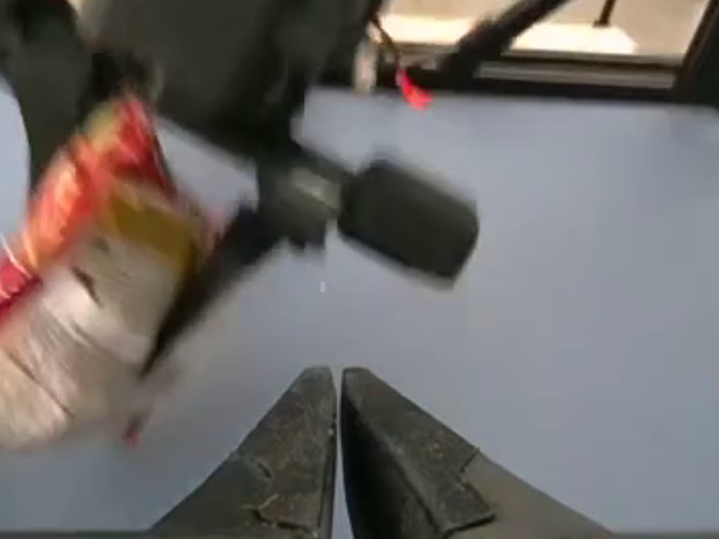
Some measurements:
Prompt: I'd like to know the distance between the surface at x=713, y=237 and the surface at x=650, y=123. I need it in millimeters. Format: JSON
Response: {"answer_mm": 156}

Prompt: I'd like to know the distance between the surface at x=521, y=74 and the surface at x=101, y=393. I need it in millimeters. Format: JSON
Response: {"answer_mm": 506}

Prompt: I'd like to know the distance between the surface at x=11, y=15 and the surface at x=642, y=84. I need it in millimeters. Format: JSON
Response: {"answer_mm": 558}

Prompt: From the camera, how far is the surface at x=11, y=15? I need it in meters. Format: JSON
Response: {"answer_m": 0.182}

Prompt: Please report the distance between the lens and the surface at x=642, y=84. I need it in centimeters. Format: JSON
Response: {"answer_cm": 61.1}

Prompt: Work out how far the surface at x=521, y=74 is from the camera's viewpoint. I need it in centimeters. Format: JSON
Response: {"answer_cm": 59.7}

